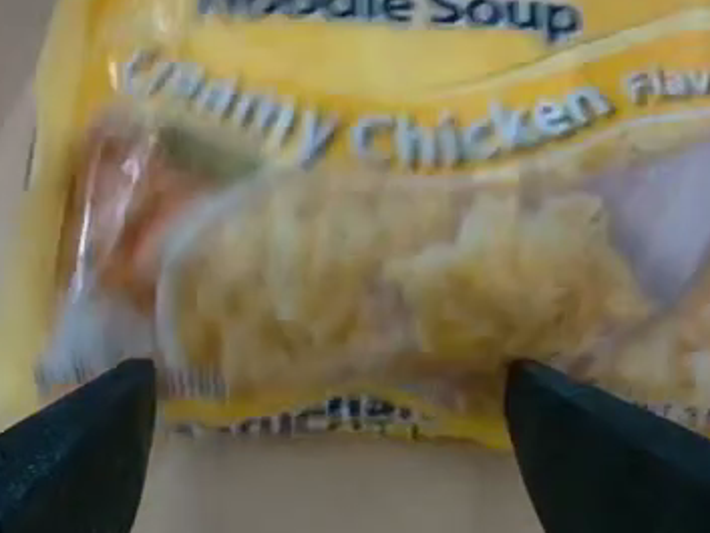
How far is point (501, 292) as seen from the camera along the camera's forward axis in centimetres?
11.4

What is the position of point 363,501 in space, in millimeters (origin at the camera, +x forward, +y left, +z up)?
(127, -1, -46)

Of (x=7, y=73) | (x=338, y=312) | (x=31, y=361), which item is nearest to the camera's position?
(x=338, y=312)

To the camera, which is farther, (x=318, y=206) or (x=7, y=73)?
(x=7, y=73)

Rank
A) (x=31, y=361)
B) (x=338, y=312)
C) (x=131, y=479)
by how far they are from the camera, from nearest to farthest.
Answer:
(x=131, y=479) < (x=338, y=312) < (x=31, y=361)

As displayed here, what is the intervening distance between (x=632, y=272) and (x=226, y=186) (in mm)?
72

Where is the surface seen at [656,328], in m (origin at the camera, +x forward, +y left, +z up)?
(0.121, -0.052, -0.011)

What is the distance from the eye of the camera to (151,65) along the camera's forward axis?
0.390 feet

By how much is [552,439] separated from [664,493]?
22mm

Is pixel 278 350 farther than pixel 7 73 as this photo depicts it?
No

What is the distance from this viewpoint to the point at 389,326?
0.113 metres

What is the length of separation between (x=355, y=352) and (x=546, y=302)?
0.033 metres

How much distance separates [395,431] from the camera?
129 millimetres

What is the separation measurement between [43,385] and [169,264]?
0.039 metres

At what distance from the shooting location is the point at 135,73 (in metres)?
0.119

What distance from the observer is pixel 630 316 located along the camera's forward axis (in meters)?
0.119

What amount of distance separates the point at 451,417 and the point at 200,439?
50 mm

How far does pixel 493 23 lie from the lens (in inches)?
4.95

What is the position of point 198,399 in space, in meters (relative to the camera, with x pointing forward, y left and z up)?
(0.115, 0.028, -0.024)

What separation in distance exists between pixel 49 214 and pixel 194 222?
32 millimetres

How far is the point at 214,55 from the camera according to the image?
12.0 cm

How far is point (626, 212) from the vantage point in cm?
12.1
